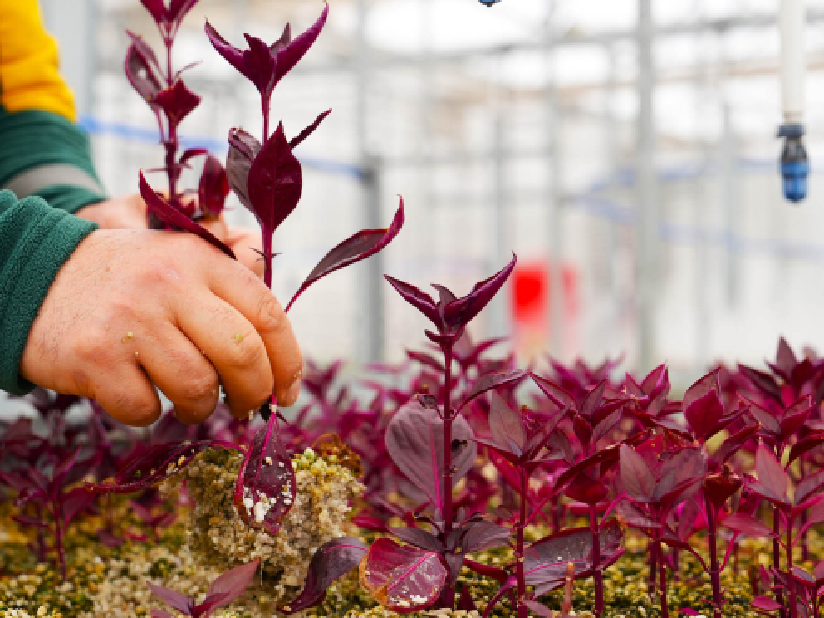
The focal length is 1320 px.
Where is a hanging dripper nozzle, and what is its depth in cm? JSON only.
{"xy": [794, 163], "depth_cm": 105.2}
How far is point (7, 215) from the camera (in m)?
0.646
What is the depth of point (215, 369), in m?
0.639
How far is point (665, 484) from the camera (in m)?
0.607
